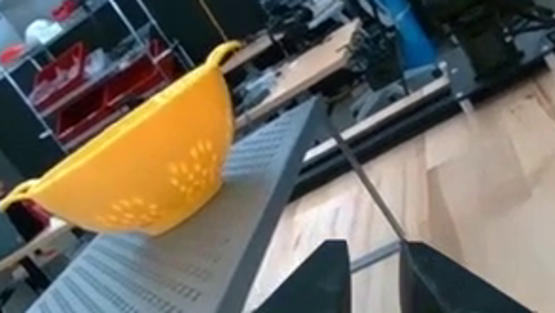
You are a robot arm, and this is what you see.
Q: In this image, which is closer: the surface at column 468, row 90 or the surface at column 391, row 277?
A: the surface at column 391, row 277
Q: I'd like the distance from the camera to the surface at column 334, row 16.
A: 134.9 inches
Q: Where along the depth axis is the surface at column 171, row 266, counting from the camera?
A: 13.4 inches
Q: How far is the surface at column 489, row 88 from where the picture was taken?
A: 28.2 inches
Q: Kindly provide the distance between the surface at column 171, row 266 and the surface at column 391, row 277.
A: 8.8 inches
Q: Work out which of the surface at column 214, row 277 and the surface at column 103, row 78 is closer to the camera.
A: the surface at column 214, row 277
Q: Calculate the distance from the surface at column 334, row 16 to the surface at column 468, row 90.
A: 110.2 inches
